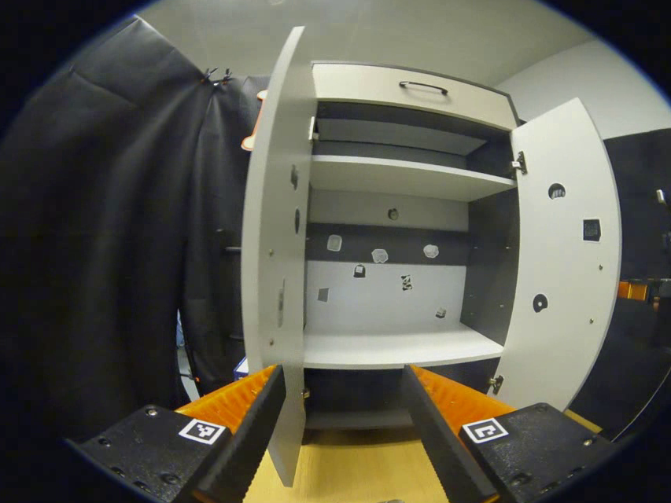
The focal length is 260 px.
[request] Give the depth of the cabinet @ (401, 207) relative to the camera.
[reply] I'd say 27.5 inches.
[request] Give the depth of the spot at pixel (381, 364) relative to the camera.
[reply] I'd say 17.5 inches.
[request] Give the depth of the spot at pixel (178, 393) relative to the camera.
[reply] I'd say 23.5 inches.
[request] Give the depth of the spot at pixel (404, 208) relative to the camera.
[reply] I'd say 27.5 inches.
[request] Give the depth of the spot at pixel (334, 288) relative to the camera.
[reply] I'd say 27.7 inches.
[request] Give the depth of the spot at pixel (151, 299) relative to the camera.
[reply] I'd say 21.3 inches.
